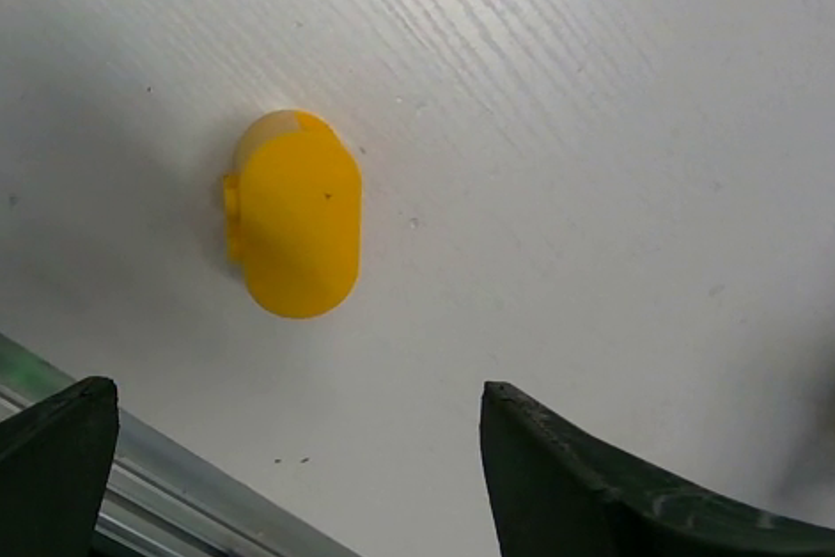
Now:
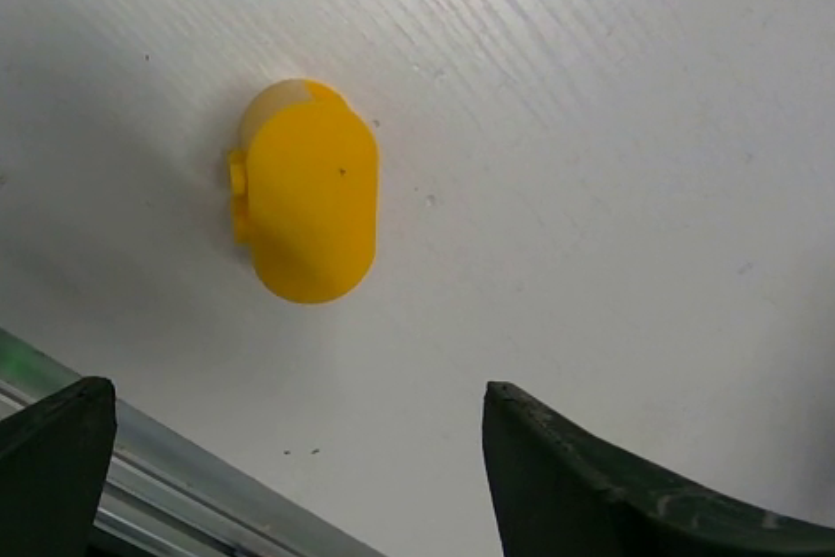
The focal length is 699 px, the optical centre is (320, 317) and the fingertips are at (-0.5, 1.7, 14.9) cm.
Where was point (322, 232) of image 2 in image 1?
[308, 251]
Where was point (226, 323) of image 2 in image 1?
[219, 336]
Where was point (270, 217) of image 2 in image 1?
[263, 235]
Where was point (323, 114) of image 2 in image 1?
[311, 143]
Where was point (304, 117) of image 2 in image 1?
[293, 146]
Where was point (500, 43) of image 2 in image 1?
[479, 78]
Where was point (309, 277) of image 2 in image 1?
[297, 293]
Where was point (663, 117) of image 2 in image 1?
[634, 148]
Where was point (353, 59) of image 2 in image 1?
[341, 92]
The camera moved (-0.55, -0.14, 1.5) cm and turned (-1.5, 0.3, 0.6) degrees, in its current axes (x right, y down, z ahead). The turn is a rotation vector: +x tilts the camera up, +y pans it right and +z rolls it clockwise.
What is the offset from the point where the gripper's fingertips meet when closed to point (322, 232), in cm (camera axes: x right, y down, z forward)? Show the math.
Match in image 1: (308, 251)
Lens distortion: small
Corrected for the turn = (308, 251) rotated by (1.5, -0.3, -0.6) degrees = (304, 233)
Shift in x = 304 − 322 = -18 px
Pixels from centre = 304 − 320 = -16 px
Depth = (focal length × move right − pixels from centre × move ahead) ÷ shift = (699 × (-0.55) − (-16) × 1.5) ÷ (-18) = (-384.45 − (-24)) ÷ (-18) = -360.45 ÷ (-18) = 20.0 cm
Right of the camera = (x − centre x) × depth ÷ focal length = (322 − 320) × 20.0 ÷ 699 = 0.1 cm
Down from the camera = (y − centre y) × depth ÷ focal length = (232 − 317) × 20.0 ÷ 699 = -2.4 cm
Offset = (right, down, depth) − fingertips = (0.1, -2.4, 20.0) − (-0.5, 1.7, 14.9) = (0.6, -4.1, 5.1) cm
Between the fingers? no
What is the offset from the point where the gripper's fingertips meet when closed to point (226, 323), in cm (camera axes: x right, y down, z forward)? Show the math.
Match in image 1: (219, 336)
Lens distortion: small, but the point shifts too little to triangulate reliably
Depth ≈ 25.5 cm
Right of the camera = (x − centre x) × depth ÷ focal length = (226 − 320) × 25.5 ÷ 699 = -3.4 cm
Down from the camera = (y − centre y) × depth ÷ focal length = (323 − 317) × 25.5 ÷ 699 = 0.2 cm
Offset = (right, down, depth) − fingertips = (-3.4, 0.2, 25.5) − (-0.5, 1.7, 14.9) = (-2.9, -1.5, 10.6) cm
Between the fingers? no
